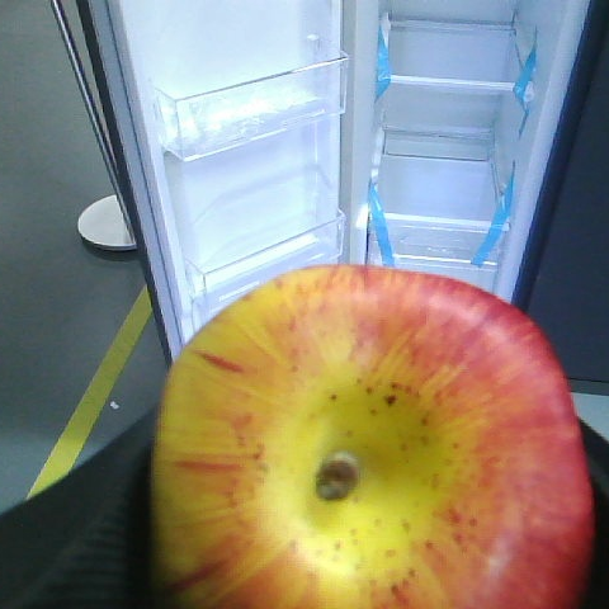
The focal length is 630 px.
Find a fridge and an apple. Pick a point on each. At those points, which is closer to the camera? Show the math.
Fridge: at (287, 133), depth ≈ 99.1 cm
Apple: at (369, 443), depth ≈ 8.9 cm
Comparison: 8.9 < 99.1
Closer to the camera: apple
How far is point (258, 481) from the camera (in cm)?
8.4
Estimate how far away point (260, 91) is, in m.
0.846
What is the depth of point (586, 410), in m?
1.411
